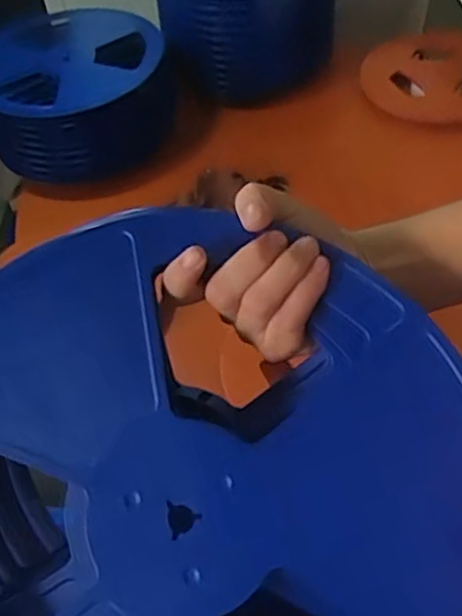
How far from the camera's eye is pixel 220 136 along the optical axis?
1142 millimetres

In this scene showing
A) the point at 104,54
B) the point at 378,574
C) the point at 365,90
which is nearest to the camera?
the point at 378,574

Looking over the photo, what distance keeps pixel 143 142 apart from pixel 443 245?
32.53 inches

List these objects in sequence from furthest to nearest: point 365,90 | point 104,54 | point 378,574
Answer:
point 365,90 → point 104,54 → point 378,574

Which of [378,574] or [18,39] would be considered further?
[18,39]

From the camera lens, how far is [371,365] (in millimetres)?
363

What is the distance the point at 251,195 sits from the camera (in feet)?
1.232

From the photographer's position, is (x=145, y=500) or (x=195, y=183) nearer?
(x=145, y=500)

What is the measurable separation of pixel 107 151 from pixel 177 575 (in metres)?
0.887

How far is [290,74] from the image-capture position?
1.219 metres

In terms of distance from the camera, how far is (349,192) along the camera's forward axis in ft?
3.916

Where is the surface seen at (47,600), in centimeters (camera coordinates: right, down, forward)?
(-10.1, 16.0, 37.3)

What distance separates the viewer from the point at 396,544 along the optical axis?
1.145ft

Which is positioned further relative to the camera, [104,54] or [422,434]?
[104,54]

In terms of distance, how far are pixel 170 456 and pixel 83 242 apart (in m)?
0.131

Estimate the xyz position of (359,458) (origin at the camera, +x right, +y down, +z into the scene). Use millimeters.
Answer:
(67, 78, 359)

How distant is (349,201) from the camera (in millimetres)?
1197

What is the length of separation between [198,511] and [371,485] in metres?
0.090

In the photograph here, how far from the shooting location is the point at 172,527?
1.151 feet

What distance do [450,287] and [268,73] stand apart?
2.859 feet

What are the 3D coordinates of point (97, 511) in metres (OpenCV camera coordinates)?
(-0.070, 0.106, 0.356)

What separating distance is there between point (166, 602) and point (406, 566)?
0.398 feet

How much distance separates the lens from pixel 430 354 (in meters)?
0.361
